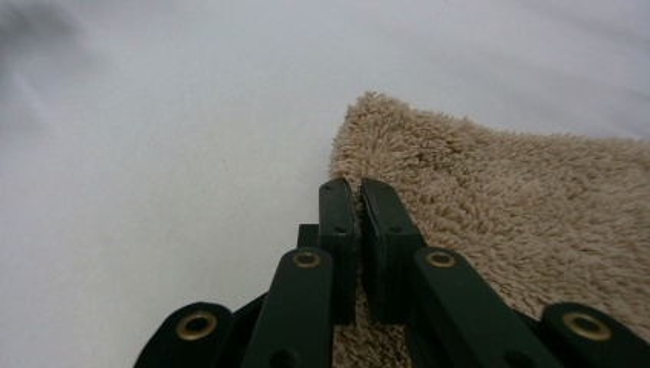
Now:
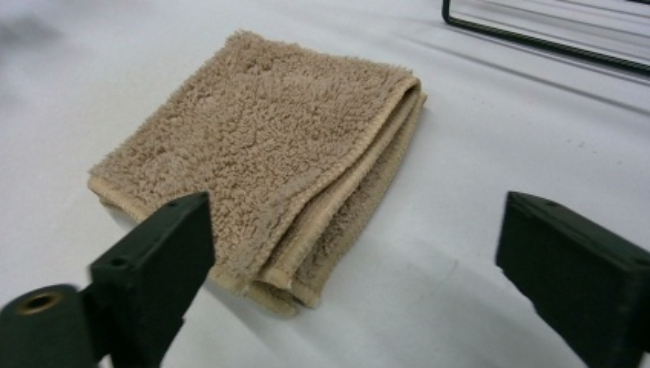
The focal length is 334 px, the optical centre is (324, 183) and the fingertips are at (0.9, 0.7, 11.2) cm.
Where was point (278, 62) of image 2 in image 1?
[460, 158]
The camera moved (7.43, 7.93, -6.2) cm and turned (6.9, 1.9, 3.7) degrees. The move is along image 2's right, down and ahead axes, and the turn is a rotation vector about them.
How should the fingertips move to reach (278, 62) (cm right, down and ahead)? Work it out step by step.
Same point in image 1: (460, 158)
Lens distortion: small
Without the rotation = (460, 158) rotated by (-6.9, -1.9, -3.7) degrees = (446, 190)
Shift in x = 446 − 278 = 168 px
Pixels from centre = 446 − 324 = 122 px
Depth = (focal length × move right − pixels from centre × move ahead) ÷ shift = (334 × 7.43 − 122 × (-6.2)) ÷ 168 = (2481.62 − (-756.4)) ÷ 168 = 3238.02 ÷ 168 = 19.3 cm
Right of the camera = (x − centre x) × depth ÷ focal length = (278 − 324) × 19.3 ÷ 334 = -2.7 cm
Down from the camera = (y − centre y) × depth ÷ focal length = (62 − 183) × 19.3 ÷ 334 = -7.0 cm
Offset = (right, down, depth) − fingertips = (-2.7, -7.0, 19.3) − (0.9, 0.7, 11.2) = (-3.6, -7.7, 8.1) cm
If I closed now, would that point be between the fingertips? no
